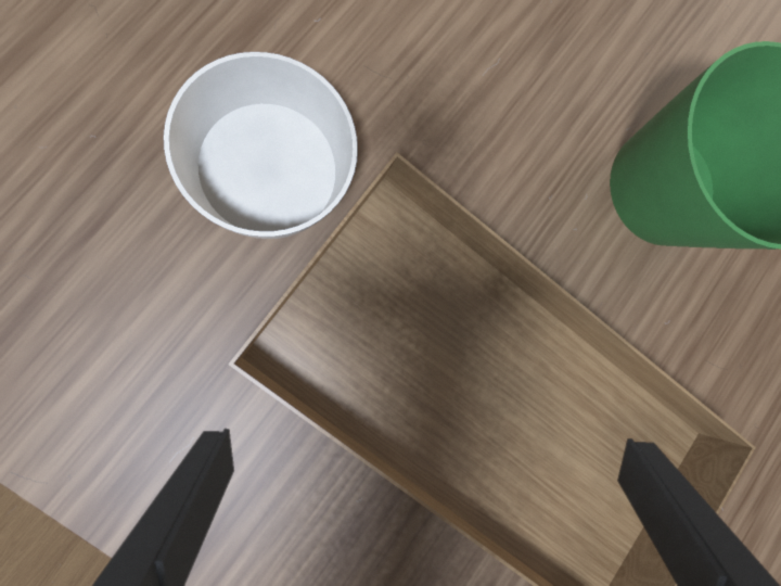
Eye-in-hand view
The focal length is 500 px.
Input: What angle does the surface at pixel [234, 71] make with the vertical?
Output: 7°
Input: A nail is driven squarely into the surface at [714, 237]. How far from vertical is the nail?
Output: 80°
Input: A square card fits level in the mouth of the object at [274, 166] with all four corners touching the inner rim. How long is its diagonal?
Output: 4.5 in
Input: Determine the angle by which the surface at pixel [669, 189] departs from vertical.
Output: 9°
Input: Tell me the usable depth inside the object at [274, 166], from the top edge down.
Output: 2.1 in
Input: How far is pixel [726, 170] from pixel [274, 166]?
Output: 15.1 in
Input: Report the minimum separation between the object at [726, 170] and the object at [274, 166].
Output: 8.3 in
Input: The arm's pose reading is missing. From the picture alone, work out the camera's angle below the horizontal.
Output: 79°
